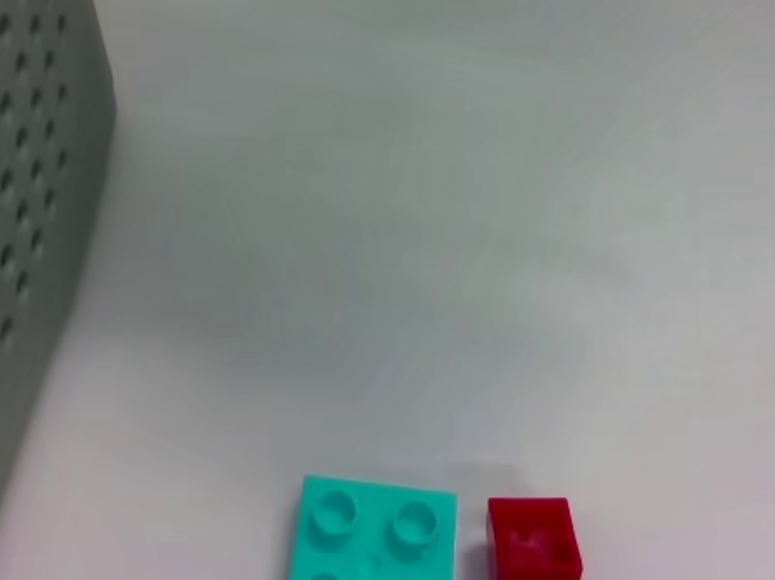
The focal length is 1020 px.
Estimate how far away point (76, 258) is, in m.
0.238
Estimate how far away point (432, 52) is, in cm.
28.3
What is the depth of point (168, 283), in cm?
24.5
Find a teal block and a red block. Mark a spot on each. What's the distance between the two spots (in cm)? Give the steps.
Teal block: pixel (363, 530), depth ≈ 20.1 cm
Red block: pixel (532, 530), depth ≈ 19.7 cm
Gap in the image plane ≈ 3.2 cm
Depth gap = 20.1 − 19.7 = 0.4 cm
Total distance = √(gap in the image plane² + depth gap²) = √(3.2² + 0.4²) = 3.2 cm
